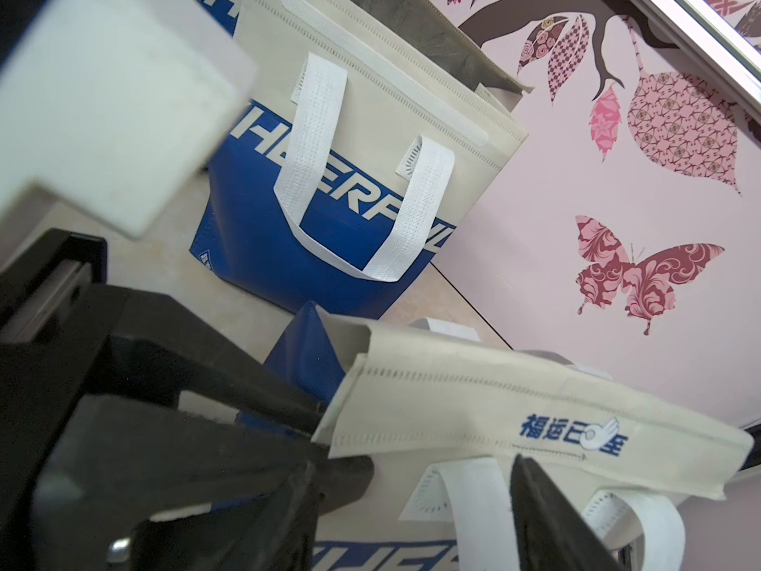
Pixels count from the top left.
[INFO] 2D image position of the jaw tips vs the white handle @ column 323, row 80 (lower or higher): Lower
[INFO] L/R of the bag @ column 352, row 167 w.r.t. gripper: Left
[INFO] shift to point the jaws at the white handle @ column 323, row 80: 60 mm to the left; 85 mm up
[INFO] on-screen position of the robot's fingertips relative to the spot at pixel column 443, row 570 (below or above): Above
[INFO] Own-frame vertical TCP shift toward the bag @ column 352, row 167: Up
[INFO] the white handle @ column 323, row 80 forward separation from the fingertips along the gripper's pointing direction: 197 mm
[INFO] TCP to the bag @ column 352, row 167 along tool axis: 219 mm
